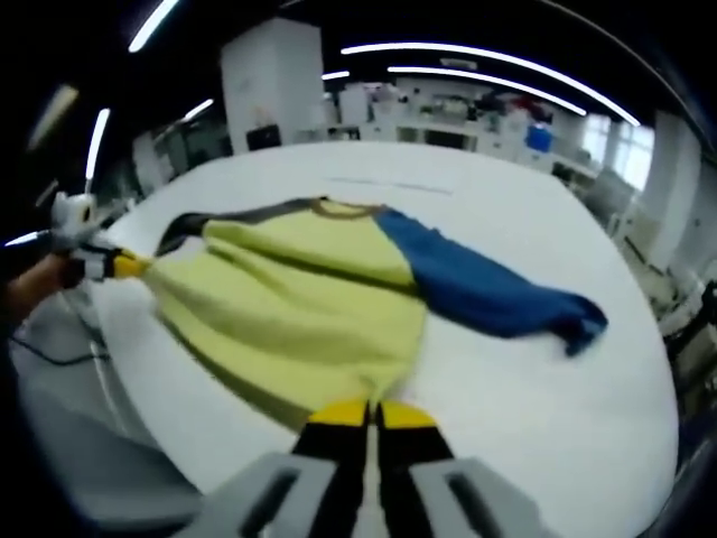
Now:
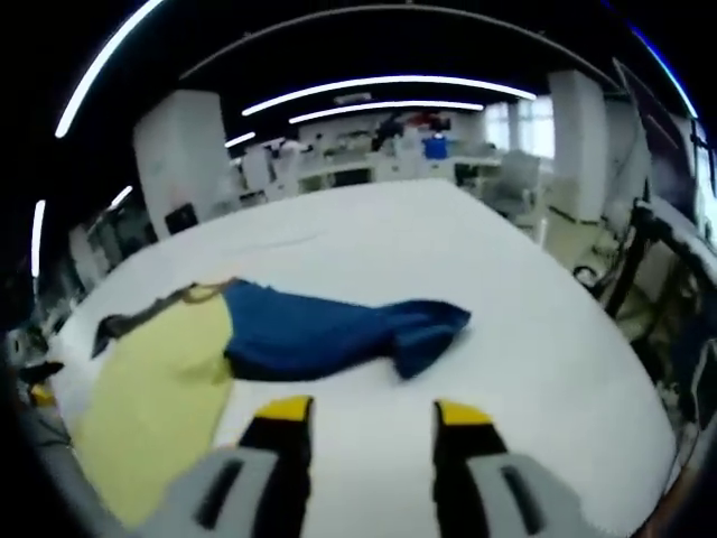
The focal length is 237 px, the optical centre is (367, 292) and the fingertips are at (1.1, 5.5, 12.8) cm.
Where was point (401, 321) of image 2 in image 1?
[571, 309]
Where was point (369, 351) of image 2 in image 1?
[547, 326]
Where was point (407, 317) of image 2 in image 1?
[573, 307]
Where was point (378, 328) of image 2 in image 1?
[554, 308]
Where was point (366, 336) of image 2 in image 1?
[547, 312]
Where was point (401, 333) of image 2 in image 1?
[583, 322]
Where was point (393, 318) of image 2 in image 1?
[564, 304]
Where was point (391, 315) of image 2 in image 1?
[561, 300]
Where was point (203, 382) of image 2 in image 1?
[384, 299]
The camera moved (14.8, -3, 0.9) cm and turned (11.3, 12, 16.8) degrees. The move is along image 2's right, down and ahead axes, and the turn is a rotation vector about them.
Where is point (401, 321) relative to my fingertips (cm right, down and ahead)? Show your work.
Match in image 1: (571, 309)
Lens distortion: too large to triangulate
Depth ≈ 21.1 cm
Right of the camera = (x - centre x) × depth / focal length = (401 - 367) × 21.1 / 237 = 3.0 cm
Down from the camera = (y - centre y) × depth / focal length = (321 - 292) × 21.1 / 237 = 2.6 cm
Offset = (right, down, depth) - fingertips = (3.0, 2.6, 21.1) - (1.1, 5.5, 12.8) = (1.9, -2.9, 8.3) cm
If I closed now, would that point be between the fingertips? no
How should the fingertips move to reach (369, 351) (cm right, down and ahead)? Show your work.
Match in image 1: (547, 326)
Lens distortion: too large to triangulate
Depth ≈ 20.8 cm
Right of the camera = (x - centre x) × depth / focal length = (369 - 367) × 20.8 / 237 = 0.2 cm
Down from the camera = (y - centre y) × depth / focal length = (351 - 292) × 20.8 / 237 = 5.2 cm
Offset = (right, down, depth) - fingertips = (0.2, 5.2, 20.8) - (1.1, 5.5, 12.8) = (-0.9, -0.3, 8.0) cm
If I closed now, would that point be between the fingertips? no
